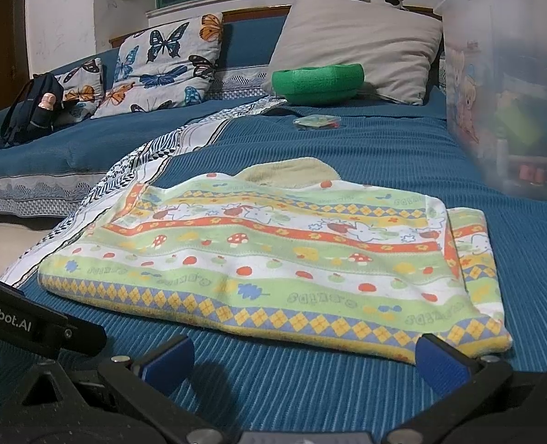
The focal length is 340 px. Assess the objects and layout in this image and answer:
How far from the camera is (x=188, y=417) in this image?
60 millimetres

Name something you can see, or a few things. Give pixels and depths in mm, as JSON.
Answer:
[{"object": "green cushion", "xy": [318, 82], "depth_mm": 822}, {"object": "grey pillow", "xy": [350, 45], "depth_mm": 1024}]

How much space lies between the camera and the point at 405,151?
41.3cm

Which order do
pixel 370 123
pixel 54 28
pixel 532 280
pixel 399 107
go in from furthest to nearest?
pixel 54 28
pixel 399 107
pixel 370 123
pixel 532 280

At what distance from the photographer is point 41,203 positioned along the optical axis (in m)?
1.094

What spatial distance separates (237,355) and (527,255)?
215 mm

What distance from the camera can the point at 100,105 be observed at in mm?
1449

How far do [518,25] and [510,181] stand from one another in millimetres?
172

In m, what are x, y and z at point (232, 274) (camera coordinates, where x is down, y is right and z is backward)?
(0.029, -0.023, -0.191)

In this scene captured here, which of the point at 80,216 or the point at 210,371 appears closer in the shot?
the point at 210,371

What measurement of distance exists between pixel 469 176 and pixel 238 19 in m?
1.464

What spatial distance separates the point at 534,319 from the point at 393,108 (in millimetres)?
789

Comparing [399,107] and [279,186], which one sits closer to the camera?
[279,186]

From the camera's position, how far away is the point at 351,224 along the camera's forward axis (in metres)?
0.238

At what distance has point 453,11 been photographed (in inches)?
15.53

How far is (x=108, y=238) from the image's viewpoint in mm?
250

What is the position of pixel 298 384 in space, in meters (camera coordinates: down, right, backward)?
(0.071, 0.010, -0.139)

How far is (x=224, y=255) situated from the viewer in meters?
0.207
